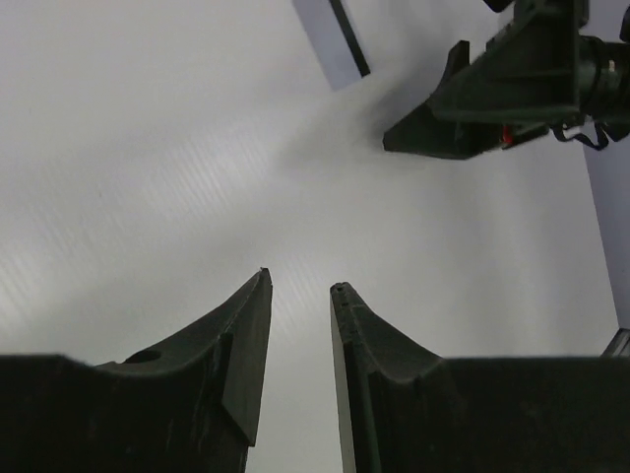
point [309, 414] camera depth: 316 mm
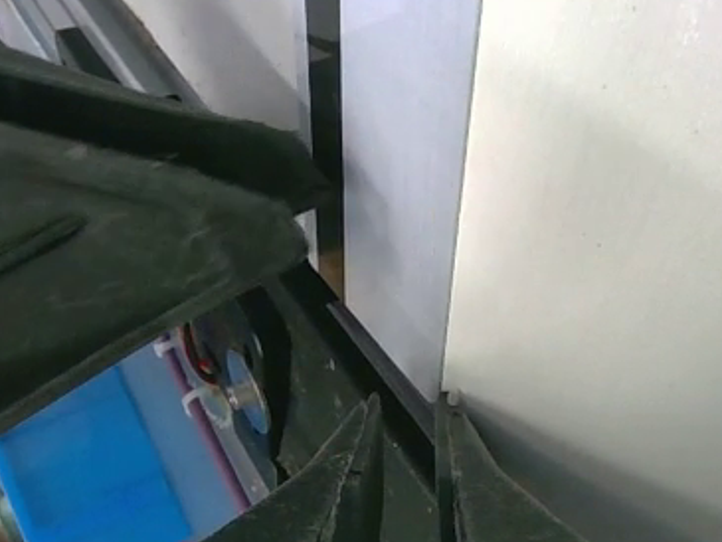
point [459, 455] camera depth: 115 mm
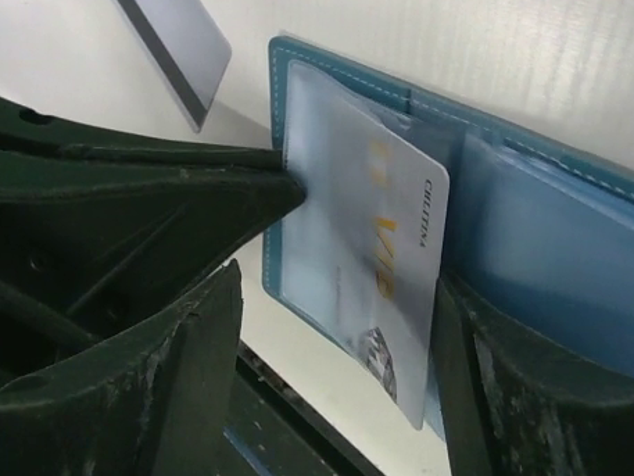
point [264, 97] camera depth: 188 mm
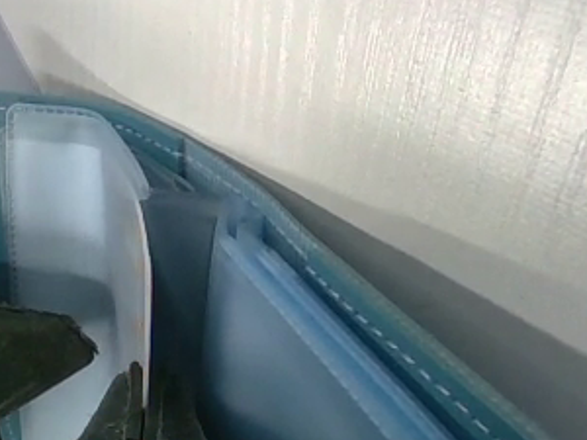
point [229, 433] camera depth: 126 mm
